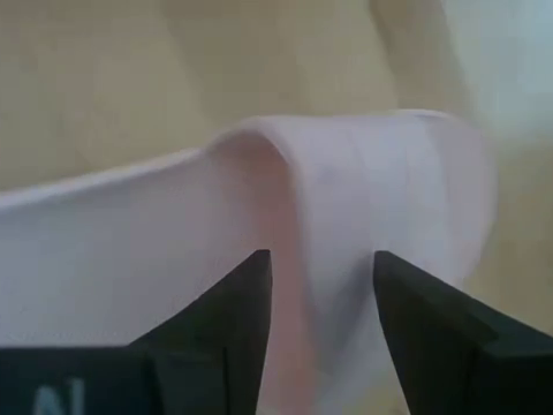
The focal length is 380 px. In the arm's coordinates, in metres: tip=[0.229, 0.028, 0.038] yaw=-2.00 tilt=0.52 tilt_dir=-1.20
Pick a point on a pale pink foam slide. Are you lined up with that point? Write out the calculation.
Pale pink foam slide: pixel (308, 219)
Where the gripper would land: (314, 262)
Offset right in the picture ~ -0.002 m
Offset up in the picture ~ 0.013 m
Picture right, in the arm's axes = (cos(yaw), sin(yaw)) = (cos(-2.00), sin(-2.00)) = (-0.416, -0.909)
Picture up, in the arm's axes = (-sin(yaw), cos(yaw)) = (0.909, -0.416)
Move = offset right * picture right + offset up * picture up = -0.002 * (-0.416, -0.909) + 0.013 * (0.909, -0.416) = (0.013, -0.004) m
Target = tip + move = (0.229, 0.028) + (0.013, -0.004) = (0.242, 0.024) m
Length of the move = sqrt(0.013**2 + (-0.004)**2) = 0.014 m
Lined up (within 0.02 m)? 0.014 < 0.02, so yes
